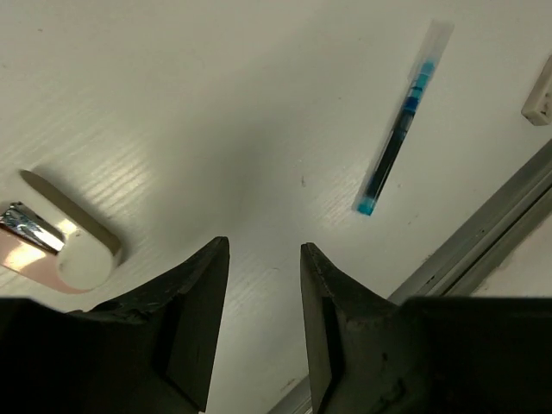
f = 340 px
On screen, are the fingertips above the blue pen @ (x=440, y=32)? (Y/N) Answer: N.
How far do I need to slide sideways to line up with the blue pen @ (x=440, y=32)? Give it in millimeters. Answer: right by 119
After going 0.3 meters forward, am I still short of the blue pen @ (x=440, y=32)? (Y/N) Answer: N.
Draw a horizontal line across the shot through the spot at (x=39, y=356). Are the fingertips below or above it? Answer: Above.
